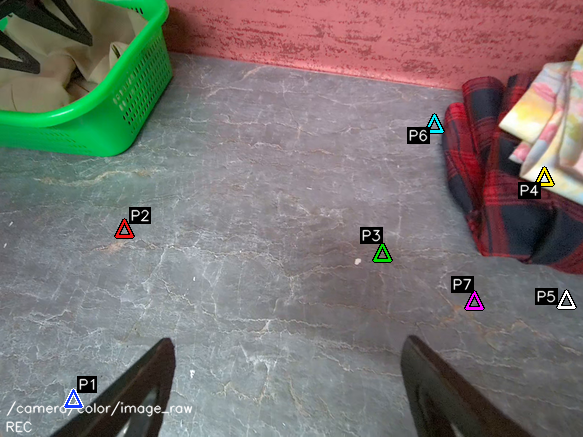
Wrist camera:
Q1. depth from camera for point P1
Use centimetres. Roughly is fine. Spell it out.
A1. twenty-one centimetres

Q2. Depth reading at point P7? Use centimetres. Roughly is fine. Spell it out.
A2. twenty-three centimetres

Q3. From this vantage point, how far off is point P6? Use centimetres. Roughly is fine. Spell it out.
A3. thirty-three centimetres

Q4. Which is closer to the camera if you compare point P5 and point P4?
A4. point P4

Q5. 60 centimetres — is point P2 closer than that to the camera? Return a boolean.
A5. true

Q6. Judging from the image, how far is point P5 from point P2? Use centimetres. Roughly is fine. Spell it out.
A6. forty-five centimetres

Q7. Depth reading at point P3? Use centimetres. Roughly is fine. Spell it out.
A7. twenty-six centimetres

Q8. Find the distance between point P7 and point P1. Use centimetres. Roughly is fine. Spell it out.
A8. thirty-seven centimetres

